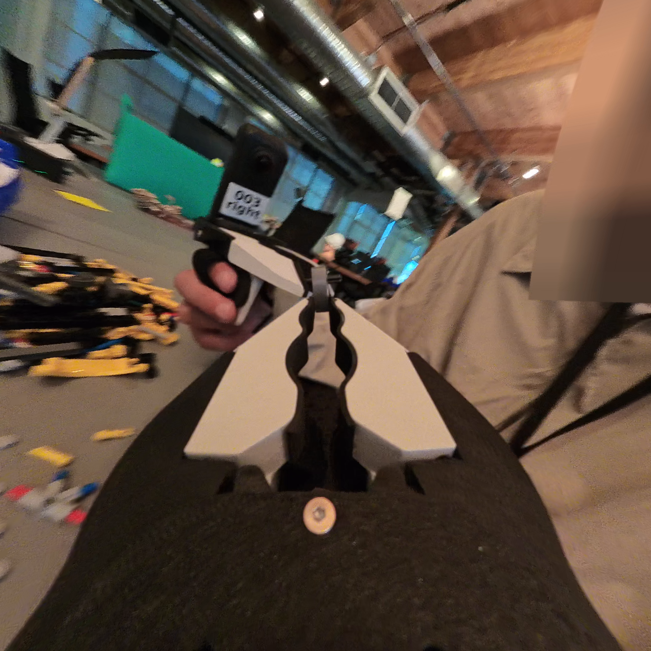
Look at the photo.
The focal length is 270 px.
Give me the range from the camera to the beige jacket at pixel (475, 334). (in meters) About 0.319 meters.
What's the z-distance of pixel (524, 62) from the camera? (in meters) I'd estimate 2.526 meters.
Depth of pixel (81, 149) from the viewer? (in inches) It's about 74.1 inches away.
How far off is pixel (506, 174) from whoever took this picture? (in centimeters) Depth: 387.4 centimeters.
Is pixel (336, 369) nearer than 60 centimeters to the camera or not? Yes.
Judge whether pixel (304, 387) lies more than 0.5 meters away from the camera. No.
